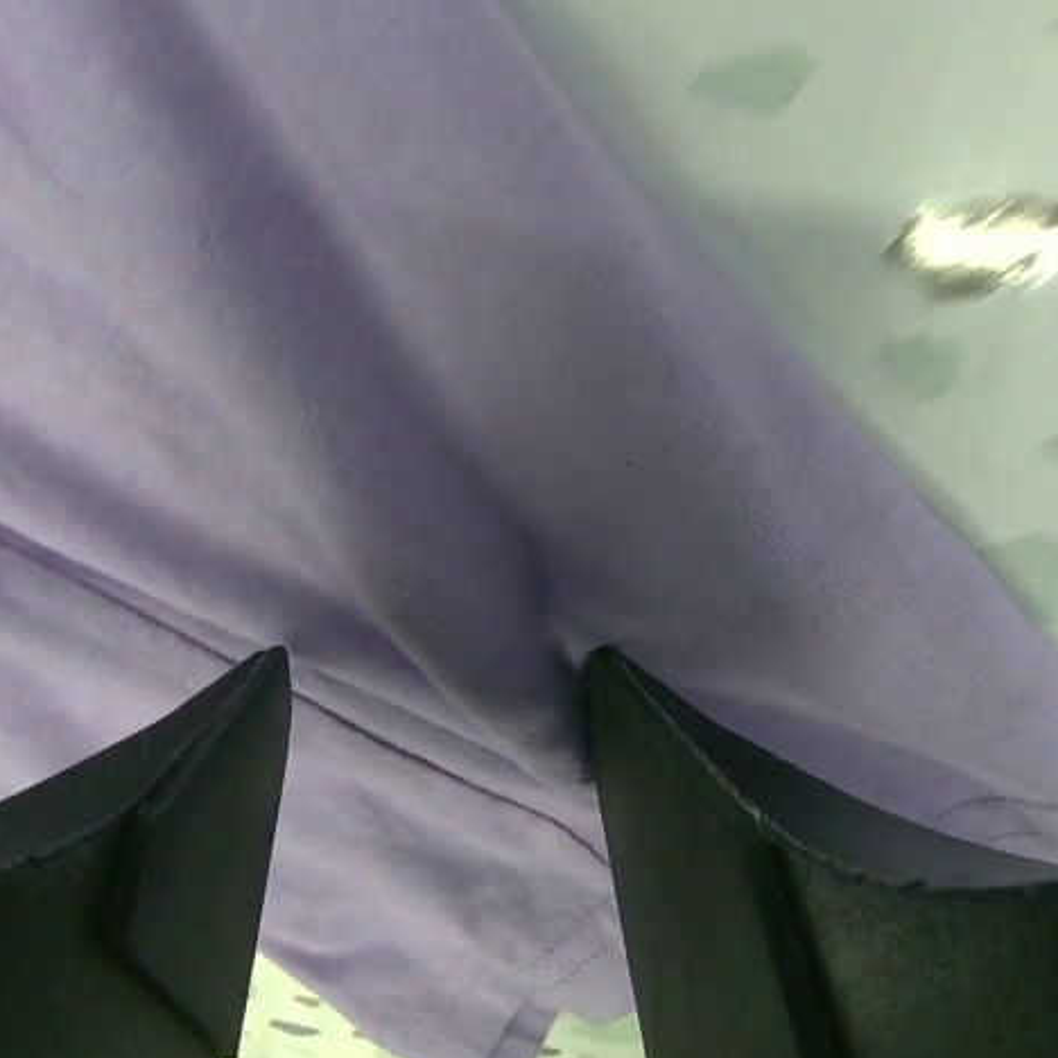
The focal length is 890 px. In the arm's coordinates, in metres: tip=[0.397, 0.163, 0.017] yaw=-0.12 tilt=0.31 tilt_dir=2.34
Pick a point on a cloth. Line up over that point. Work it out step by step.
Cloth: at (159, 340)
Spot straight below the gripper: (436, 663)
Offset right in the image ≈ -0.040 m
Offset up in the image ≈ 0.054 m
Image right, in the arm's axes = (cos(yaw), sin(yaw)) = (cos(-0.12), sin(-0.12)) = (0.993, -0.120)
Image up, in the arm's axes = (-sin(yaw), cos(yaw)) = (0.120, 0.993)
Move = offset right * image right + offset up * image up = -0.040 * (0.993, -0.120) + 0.054 * (0.120, 0.993) = (-0.033, 0.058) m
Goal = tip + move = (0.397, 0.163) + (-0.033, 0.058) = (0.364, 0.221) m
Length of the move = sqrt((-0.033)^2 + 0.058^2) = 0.067 m
Lined up already (within 0.02 m)? 0.067 >= 0.02, so no
